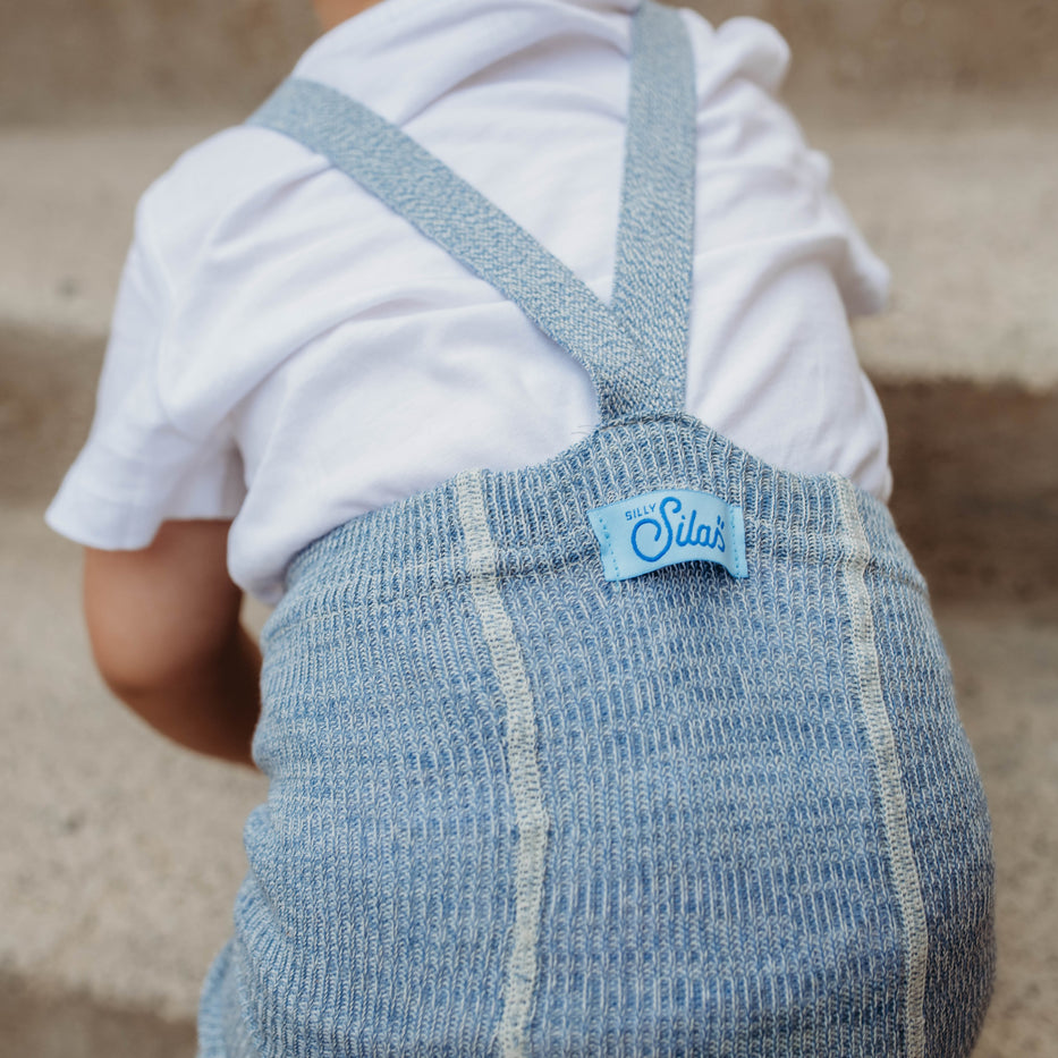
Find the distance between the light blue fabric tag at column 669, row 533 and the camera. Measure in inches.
Maybe 18.6 in.
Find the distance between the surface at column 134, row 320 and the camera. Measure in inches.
Maybe 22.9 in.
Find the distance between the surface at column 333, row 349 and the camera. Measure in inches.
Maybe 20.1 in.
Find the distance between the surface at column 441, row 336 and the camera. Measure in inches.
Maybe 19.9 in.
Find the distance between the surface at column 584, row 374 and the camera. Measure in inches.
Maybe 19.9 in.
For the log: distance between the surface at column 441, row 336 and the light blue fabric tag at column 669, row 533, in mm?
Looks like 96 mm.
